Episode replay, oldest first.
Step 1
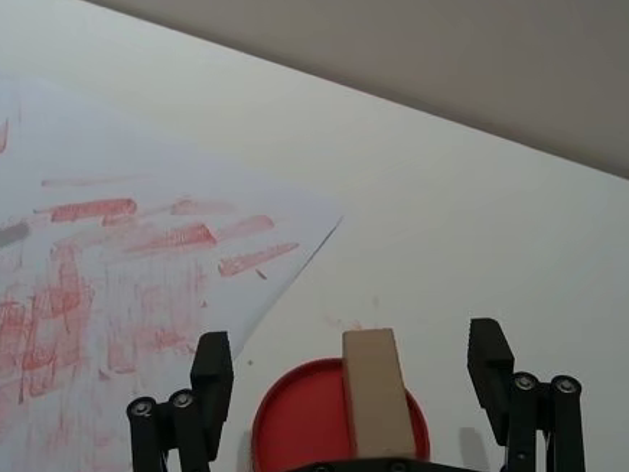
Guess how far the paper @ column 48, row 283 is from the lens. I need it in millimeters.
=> 266
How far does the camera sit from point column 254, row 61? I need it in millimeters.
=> 421
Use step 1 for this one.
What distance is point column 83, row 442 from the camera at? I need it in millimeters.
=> 213
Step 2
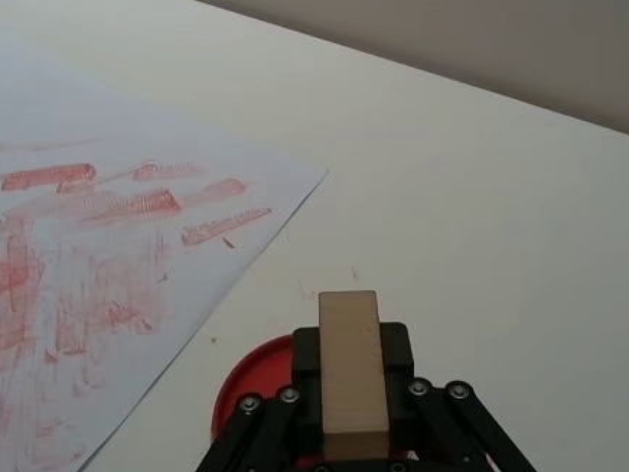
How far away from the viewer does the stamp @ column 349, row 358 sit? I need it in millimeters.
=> 153
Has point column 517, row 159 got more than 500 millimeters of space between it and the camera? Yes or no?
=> no
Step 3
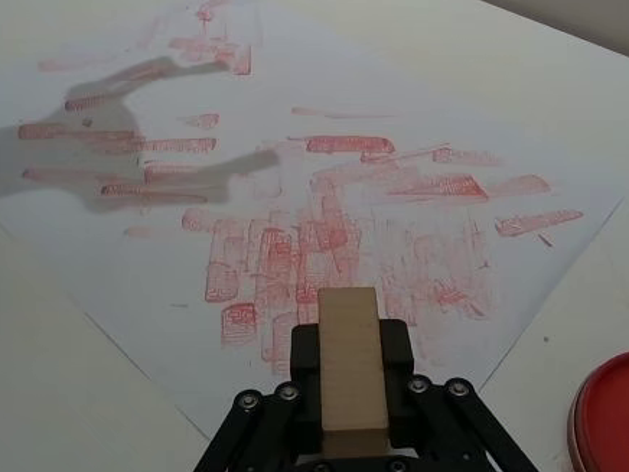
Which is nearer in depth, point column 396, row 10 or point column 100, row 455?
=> point column 100, row 455
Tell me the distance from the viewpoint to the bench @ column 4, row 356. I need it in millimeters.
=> 195
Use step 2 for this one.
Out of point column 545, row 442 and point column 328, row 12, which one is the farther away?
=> point column 328, row 12
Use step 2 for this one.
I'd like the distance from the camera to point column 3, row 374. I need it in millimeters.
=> 207
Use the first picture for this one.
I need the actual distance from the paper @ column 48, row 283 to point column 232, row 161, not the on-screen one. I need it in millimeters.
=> 121
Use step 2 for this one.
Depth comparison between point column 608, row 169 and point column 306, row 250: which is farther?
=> point column 608, row 169
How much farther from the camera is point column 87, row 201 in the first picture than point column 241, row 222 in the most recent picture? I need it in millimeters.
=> 68
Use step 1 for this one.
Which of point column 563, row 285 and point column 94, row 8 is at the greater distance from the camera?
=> point column 94, row 8
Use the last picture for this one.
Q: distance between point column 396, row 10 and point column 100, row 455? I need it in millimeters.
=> 310
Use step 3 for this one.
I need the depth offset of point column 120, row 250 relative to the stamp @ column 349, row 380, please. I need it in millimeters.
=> 77
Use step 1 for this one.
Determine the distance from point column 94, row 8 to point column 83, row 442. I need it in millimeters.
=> 386
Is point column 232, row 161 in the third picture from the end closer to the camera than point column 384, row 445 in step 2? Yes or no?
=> no
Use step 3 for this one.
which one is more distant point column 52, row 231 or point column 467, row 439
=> point column 52, row 231
